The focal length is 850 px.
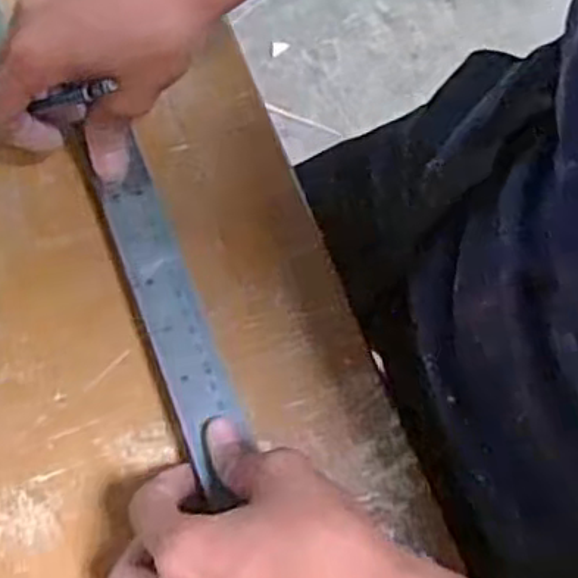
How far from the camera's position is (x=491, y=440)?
37.6 cm

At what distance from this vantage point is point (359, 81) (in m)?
1.375

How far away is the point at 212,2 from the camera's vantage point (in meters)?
0.364

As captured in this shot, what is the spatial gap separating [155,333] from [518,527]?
18.4 cm

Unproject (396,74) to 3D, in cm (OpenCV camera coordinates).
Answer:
(17.8, -35.8, 138.4)

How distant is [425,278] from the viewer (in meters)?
0.427

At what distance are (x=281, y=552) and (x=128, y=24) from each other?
0.741 feet

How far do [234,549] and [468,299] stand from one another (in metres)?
0.142

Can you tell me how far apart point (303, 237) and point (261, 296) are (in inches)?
1.71

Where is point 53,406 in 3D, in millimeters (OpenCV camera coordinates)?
(-119, 58, 433)

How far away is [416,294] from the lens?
438 millimetres

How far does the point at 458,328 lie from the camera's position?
0.394 metres

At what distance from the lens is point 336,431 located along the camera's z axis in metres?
0.446

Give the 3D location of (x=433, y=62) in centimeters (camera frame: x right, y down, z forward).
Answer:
(24.1, -38.0, 139.4)

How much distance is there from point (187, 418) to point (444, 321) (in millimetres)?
130

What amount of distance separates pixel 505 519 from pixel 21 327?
24.8 cm

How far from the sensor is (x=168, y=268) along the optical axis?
436mm

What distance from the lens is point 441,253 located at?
0.408m
